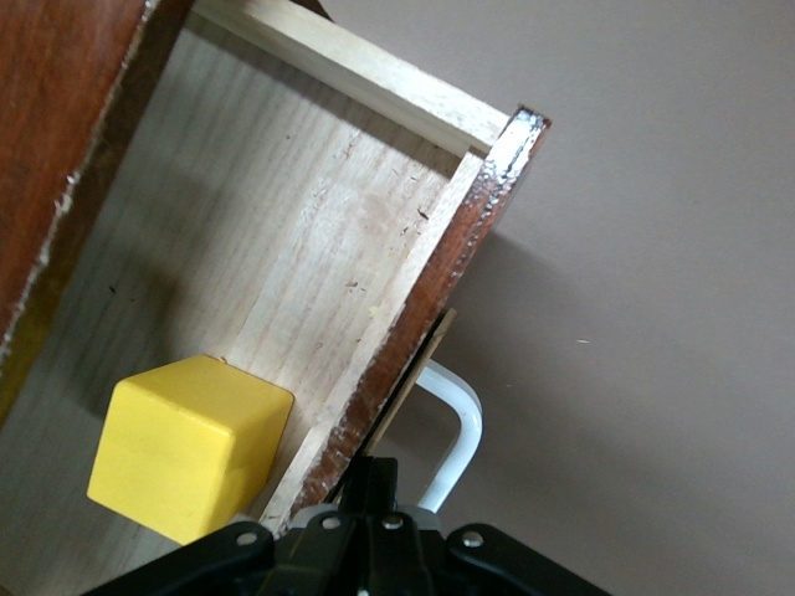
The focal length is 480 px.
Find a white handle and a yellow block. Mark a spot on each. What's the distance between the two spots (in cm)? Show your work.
White handle: pixel (468, 425), depth ≈ 21.6 cm
Yellow block: pixel (189, 447), depth ≈ 14.7 cm
Gap across the image ≈ 9.6 cm
Depth gap = 21.6 − 14.7 = 6.9 cm
Total distance = √(gap across the image² + depth gap²) = √(9.6² + 6.9²) = 11.8 cm
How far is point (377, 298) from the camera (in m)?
0.173
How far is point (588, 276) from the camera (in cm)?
30.6
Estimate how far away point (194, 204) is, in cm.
17.7
